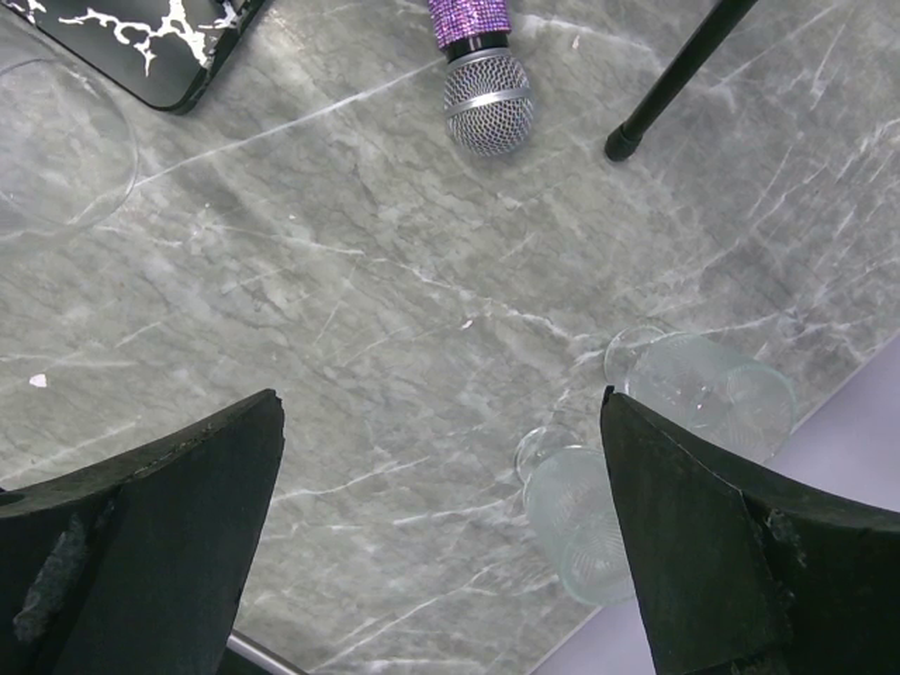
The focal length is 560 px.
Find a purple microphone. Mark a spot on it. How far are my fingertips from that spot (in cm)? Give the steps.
Where the fingertips would meet: pixel (440, 403), depth: about 14.9 cm
Purple microphone: pixel (488, 108), depth: about 29.2 cm
Ahead = object depth - fingertip depth = 29.2 - 14.9 = 14.3 cm
Right of the fingertips: about 2.0 cm
Down from the fingertips: about -13.8 cm
Straight-line distance = sqrt(ahead^2 + right^2 + down^2) = sqrt(14.3^2 + 2.0^2 + (-13.8)^2) = 20.0 cm
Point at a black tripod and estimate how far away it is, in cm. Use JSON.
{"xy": [623, 141], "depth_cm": 33.6}
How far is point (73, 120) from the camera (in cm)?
29.8
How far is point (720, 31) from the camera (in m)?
0.245
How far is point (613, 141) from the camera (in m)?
0.342
